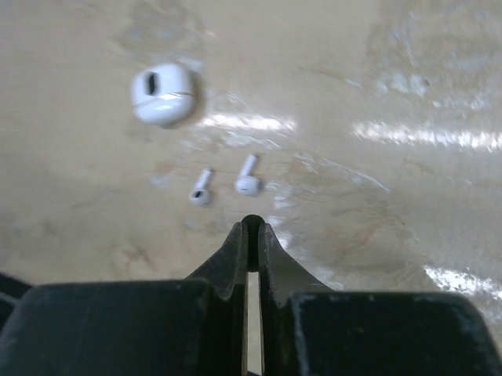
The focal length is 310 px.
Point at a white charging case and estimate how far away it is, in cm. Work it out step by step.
Pixel: (162, 93)
Endpoints: (156, 66), (169, 123)
Span in the image = √((169 − 156)² + (123 − 66)²) = 58 px
True span ≈ 4.4 cm
Depth = focal length × true span ÷ span in the image = 310 × 4.4 ÷ 58 = 23.5 cm
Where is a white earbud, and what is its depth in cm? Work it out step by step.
Pixel: (199, 196)
Endpoints: (196, 204), (213, 171)
Span in the image = √((213 − 196)² + (204 − 171)²) = 37 px
True span ≈ 3.1 cm
Depth = focal length × true span ÷ span in the image = 310 × 3.1 ÷ 37 = 26.0 cm
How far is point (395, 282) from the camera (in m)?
0.199
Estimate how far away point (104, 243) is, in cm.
30.2
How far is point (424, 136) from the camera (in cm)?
19.0
